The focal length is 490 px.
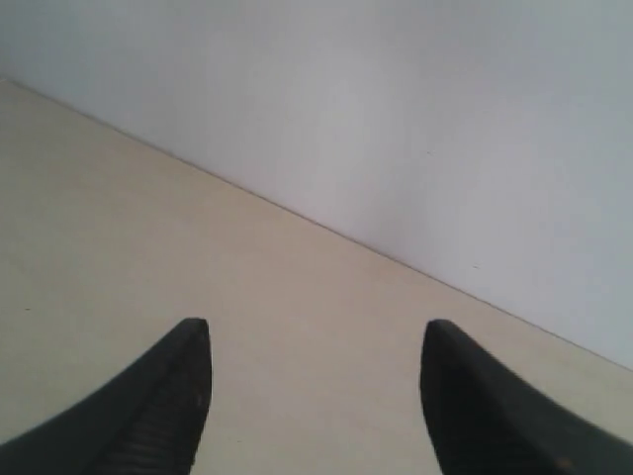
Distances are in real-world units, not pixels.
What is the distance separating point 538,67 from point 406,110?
13.6 centimetres

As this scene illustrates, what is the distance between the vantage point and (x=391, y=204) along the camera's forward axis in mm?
614

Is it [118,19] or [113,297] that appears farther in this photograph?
[118,19]

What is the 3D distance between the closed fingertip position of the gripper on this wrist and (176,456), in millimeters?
40

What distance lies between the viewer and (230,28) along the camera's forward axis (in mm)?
601

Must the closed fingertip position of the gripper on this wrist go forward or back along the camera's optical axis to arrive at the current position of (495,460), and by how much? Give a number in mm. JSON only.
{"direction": "back", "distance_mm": 41}

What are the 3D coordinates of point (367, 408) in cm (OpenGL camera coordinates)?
(5.2, -18.8, -48.9)

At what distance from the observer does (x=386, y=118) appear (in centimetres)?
55.4

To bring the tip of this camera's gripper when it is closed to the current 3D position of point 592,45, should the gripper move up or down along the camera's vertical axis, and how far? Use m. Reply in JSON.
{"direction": "up", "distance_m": 0.182}

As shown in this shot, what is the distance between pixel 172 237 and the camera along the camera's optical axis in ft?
2.12

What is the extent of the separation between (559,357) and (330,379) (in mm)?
276

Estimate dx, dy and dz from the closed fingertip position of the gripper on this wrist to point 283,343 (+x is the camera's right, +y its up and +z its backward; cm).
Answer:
(-3.6, -10.3, -41.6)

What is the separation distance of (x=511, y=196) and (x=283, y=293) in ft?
0.93

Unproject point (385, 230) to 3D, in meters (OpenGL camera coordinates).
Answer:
(0.093, -0.014, -0.642)

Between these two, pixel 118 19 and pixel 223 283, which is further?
pixel 118 19

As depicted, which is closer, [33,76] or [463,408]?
[463,408]

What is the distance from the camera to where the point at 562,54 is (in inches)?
17.11

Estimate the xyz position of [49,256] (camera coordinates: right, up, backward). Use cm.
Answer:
(-31.8, -4.5, -59.0)

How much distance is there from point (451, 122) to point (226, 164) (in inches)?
13.98

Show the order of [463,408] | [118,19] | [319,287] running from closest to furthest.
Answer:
[463,408]
[319,287]
[118,19]

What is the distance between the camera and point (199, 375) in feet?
0.35

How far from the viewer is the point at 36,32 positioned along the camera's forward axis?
806 millimetres

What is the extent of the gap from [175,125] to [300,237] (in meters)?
0.27

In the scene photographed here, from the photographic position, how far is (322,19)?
0.53 m

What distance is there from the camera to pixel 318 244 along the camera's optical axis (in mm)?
675

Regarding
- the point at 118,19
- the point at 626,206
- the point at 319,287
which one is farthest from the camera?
the point at 118,19

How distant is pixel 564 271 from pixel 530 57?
0.770 ft
